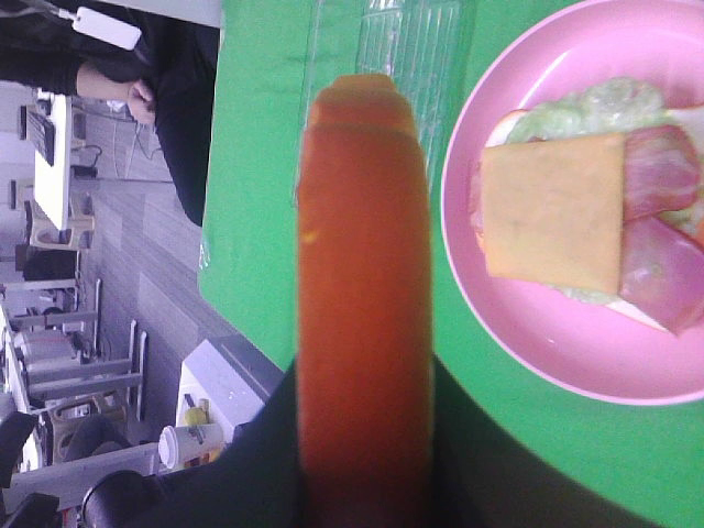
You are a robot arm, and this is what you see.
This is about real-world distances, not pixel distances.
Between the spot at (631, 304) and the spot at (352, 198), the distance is 242mm.
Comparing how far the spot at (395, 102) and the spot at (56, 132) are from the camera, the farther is the spot at (56, 132).
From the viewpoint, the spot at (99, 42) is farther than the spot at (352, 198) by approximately 1029mm.
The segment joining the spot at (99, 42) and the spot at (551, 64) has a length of 1031mm.
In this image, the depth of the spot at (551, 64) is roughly 330mm.
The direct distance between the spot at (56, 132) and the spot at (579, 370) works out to 1773mm.
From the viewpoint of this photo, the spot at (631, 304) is 270mm away.
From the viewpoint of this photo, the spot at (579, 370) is 307mm away.
